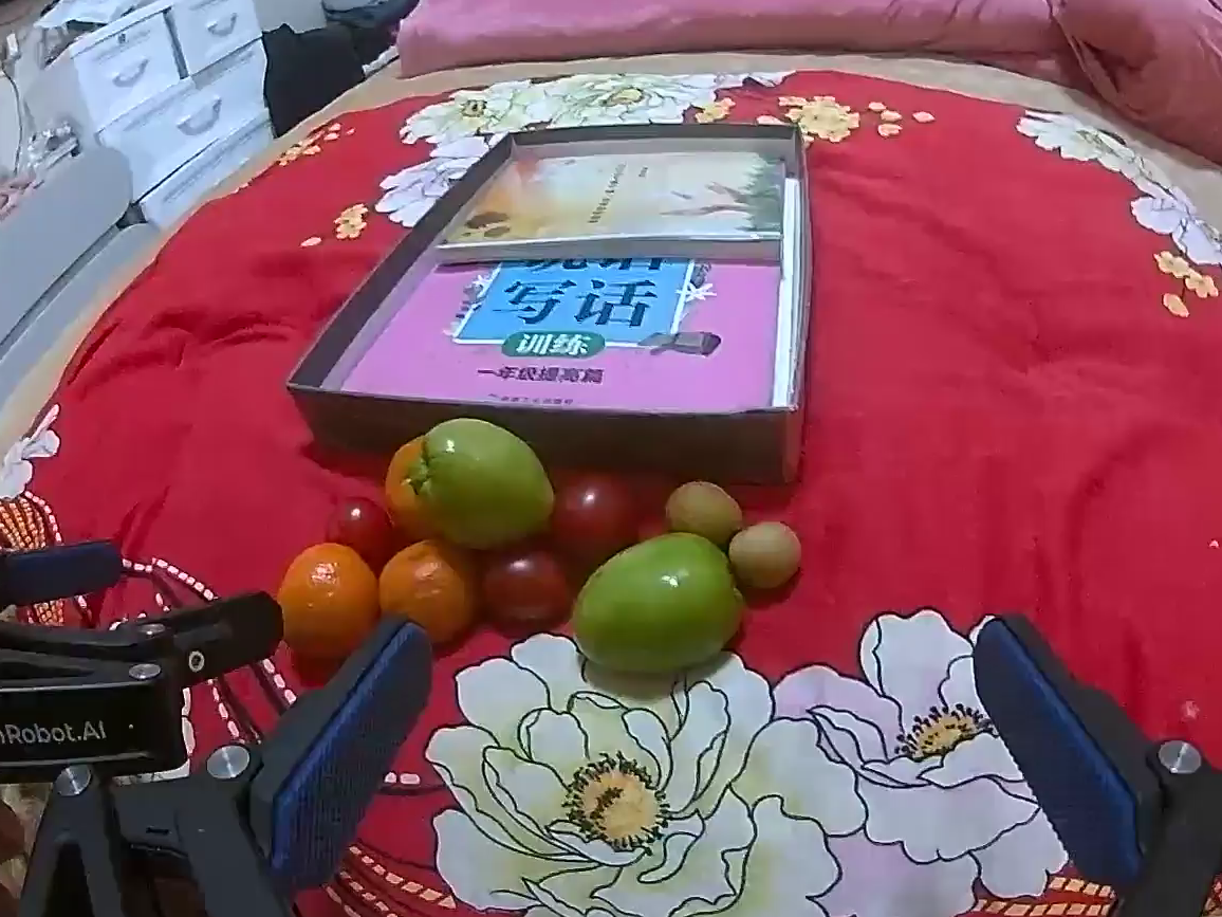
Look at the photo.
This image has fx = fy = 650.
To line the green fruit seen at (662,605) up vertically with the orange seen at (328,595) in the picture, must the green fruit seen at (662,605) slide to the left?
yes
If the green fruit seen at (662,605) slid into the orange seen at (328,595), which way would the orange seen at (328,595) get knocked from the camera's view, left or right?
left
